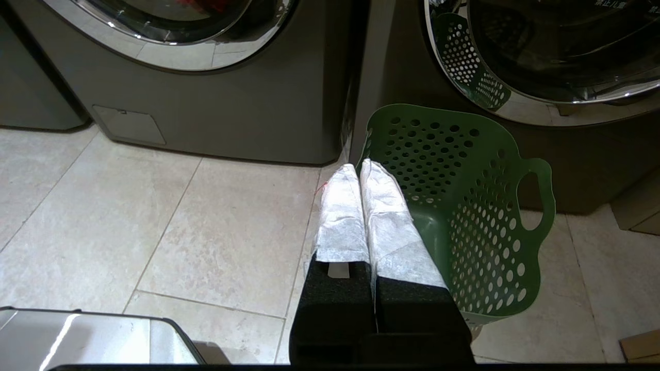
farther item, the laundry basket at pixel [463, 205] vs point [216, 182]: Point [216, 182].
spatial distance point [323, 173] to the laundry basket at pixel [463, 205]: 382 millimetres.
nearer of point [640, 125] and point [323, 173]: Point [640, 125].
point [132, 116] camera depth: 829 millimetres.
